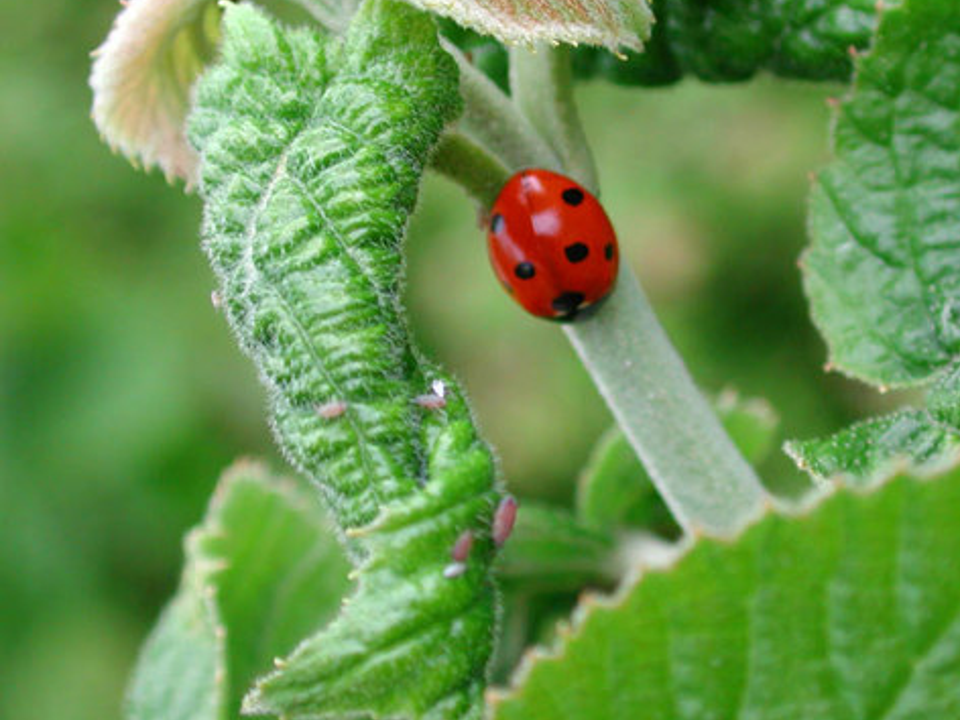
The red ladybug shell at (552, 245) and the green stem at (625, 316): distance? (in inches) 0.3
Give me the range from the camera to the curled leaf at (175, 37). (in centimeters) 10.3
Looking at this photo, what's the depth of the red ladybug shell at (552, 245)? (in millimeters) 98
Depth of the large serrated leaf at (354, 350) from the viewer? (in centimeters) 8.5
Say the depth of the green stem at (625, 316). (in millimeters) 104
